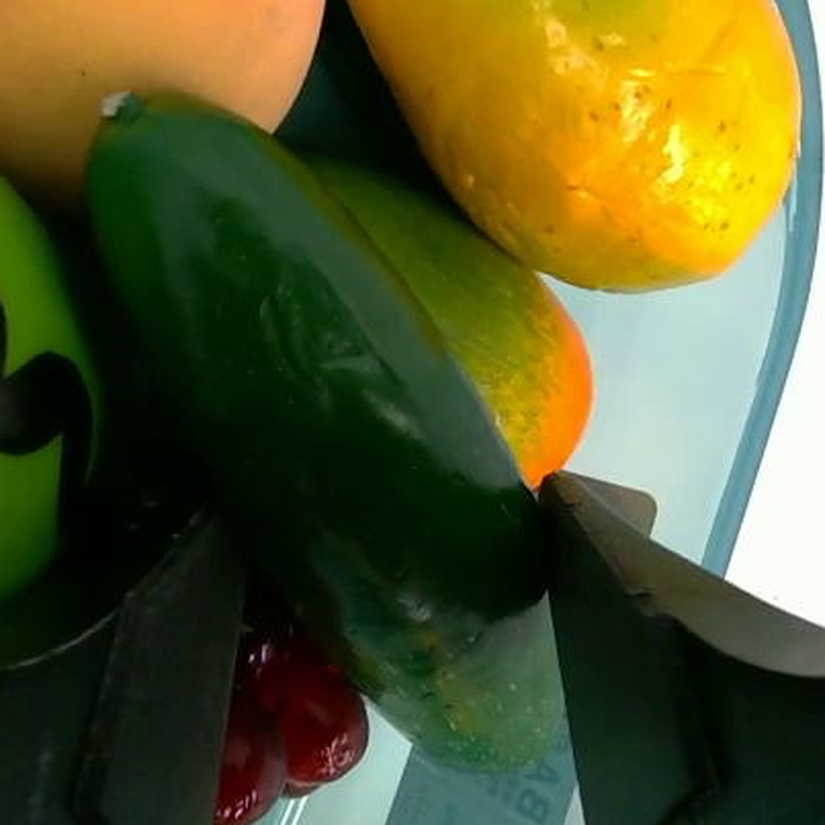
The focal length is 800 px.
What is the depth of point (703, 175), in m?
0.137
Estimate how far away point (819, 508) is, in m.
0.456
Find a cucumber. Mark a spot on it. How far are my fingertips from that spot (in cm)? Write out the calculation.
Where the fingertips would meet: at (402, 498), depth: about 14.9 cm
Cucumber: at (371, 488), depth: about 10.0 cm
Forward = object depth - fingertip depth = 10.0 - 14.9 = -4.9 cm
Right of the fingertips: about -0.3 cm
Down from the fingertips: about -0.8 cm
Distance = sqrt(forward^2 + right^2 + down^2) = sqrt((-4.9)^2 + (-0.3)^2 + (-0.8)^2) = 5.0 cm
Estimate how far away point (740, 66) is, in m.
0.133
